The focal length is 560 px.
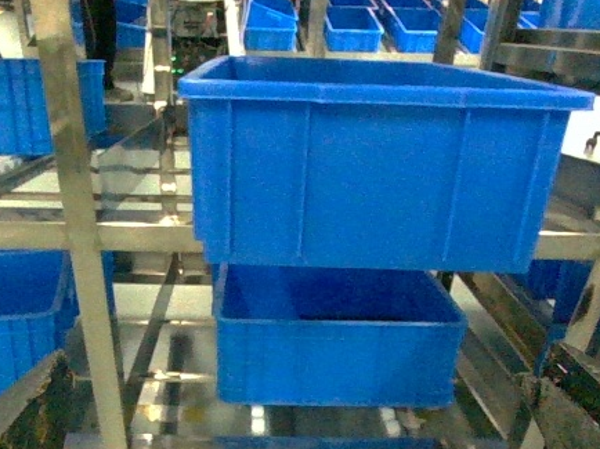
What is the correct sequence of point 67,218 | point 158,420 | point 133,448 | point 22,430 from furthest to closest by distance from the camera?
point 158,420
point 133,448
point 67,218
point 22,430

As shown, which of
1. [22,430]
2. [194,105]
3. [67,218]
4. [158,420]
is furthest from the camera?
[158,420]

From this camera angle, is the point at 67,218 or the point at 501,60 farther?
the point at 501,60

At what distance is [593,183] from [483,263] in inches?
13.29

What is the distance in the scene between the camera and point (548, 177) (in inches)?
20.62

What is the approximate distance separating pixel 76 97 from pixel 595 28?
102.0cm

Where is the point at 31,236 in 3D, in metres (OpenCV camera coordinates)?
(-0.323, 0.015, 0.649)

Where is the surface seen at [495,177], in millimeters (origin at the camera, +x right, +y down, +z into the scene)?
(174, -42, 514)

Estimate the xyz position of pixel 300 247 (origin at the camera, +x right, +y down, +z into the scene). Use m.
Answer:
(0.001, 0.022, 0.521)

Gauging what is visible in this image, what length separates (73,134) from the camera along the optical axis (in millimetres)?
589

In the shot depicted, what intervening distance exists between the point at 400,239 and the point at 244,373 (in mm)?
518

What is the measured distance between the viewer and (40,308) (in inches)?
45.49

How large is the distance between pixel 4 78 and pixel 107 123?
1.362 feet

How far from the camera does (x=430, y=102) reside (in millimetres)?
469

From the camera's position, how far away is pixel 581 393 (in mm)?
92

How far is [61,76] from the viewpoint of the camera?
56.6 cm

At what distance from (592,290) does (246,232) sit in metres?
0.507

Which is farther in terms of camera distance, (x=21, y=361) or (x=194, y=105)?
(x=21, y=361)

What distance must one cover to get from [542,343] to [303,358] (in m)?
0.469

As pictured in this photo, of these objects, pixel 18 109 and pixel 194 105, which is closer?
pixel 194 105

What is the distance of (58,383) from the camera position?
0.088m

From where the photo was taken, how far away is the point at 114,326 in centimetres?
75.3

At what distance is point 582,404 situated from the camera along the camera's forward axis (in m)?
0.092
